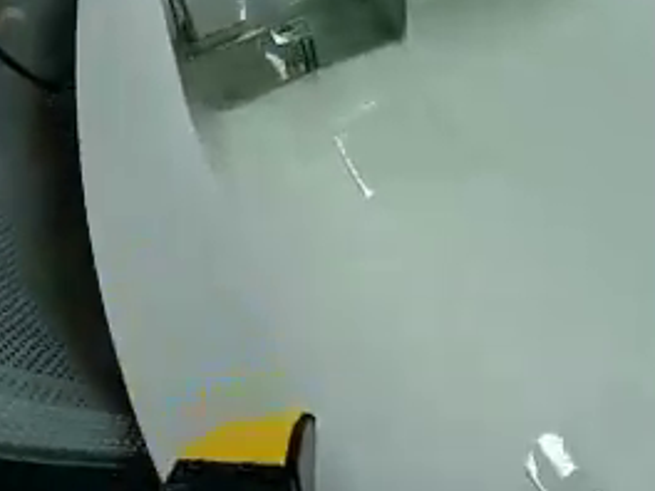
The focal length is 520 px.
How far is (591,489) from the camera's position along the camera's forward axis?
14.6 centimetres

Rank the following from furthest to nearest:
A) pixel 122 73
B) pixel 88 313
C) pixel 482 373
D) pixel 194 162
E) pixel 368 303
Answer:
pixel 122 73
pixel 194 162
pixel 88 313
pixel 368 303
pixel 482 373

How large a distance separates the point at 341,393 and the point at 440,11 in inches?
8.51

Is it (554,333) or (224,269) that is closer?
(554,333)

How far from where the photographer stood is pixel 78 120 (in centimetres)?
28.5

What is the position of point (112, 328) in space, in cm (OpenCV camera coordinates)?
(-9.5, 3.7, 21.2)

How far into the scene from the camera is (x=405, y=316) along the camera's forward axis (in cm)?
19.1

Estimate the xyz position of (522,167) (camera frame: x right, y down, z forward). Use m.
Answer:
(0.084, -0.034, 0.213)

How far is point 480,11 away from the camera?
0.269 m

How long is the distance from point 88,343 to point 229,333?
0.070 meters

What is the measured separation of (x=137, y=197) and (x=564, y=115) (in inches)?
8.25

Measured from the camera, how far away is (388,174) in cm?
22.3

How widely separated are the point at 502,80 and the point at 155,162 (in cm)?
17.9

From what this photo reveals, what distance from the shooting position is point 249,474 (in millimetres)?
90

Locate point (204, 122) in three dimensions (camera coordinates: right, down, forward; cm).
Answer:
(-6.5, -6.0, 25.9)

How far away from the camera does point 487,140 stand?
0.731ft

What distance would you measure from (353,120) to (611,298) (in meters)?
0.140

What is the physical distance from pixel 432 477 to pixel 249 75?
19.4cm

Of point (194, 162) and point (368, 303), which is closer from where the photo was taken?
point (368, 303)

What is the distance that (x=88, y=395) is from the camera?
0.627 ft

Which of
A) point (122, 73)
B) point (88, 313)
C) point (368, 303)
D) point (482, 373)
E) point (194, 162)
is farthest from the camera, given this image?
point (122, 73)

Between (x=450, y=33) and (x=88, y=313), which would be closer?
(x=88, y=313)

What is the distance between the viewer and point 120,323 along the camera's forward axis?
0.212 metres
